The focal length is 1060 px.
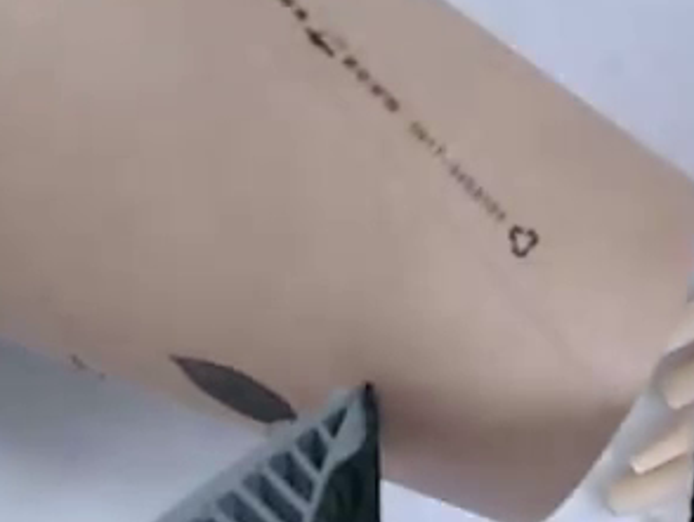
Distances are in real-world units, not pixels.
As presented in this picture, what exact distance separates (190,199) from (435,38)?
34mm

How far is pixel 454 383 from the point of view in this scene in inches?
4.76

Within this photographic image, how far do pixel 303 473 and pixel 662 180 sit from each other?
5.9 cm

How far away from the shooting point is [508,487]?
0.423ft

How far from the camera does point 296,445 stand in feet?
0.359

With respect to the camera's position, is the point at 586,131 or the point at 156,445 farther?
the point at 156,445

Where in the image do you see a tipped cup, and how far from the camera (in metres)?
(256, 237), 0.116 metres

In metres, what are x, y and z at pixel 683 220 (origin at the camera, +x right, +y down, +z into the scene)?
(0.041, -0.005, 0.127)

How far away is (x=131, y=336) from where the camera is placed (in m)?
0.126

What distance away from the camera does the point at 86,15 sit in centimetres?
11.0

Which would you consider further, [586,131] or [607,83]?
[607,83]

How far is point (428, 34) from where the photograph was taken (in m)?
0.122

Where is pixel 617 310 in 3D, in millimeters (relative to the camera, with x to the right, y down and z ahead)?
(31, 6, 119)

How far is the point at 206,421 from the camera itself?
182mm

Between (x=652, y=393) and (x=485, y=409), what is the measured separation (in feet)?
0.188

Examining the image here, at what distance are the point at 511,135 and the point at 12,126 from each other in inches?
2.10

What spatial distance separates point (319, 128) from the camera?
11.4 cm
